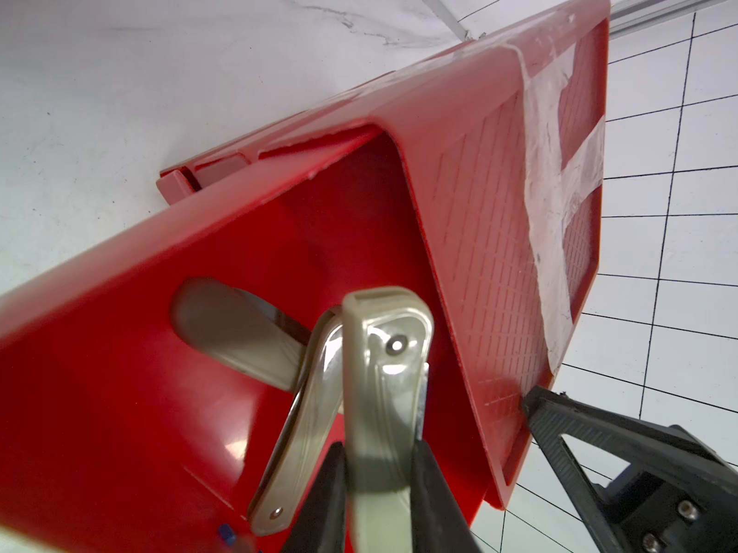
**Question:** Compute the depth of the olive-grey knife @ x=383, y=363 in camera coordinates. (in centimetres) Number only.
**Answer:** 7.6

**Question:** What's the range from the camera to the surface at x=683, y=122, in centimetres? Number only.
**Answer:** 40.9

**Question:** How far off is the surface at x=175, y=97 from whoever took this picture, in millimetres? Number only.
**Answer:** 226

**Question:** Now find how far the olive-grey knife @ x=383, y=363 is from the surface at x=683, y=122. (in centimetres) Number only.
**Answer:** 56.7

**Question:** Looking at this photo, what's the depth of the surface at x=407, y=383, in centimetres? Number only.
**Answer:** 7.9

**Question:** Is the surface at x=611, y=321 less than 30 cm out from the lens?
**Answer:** No.

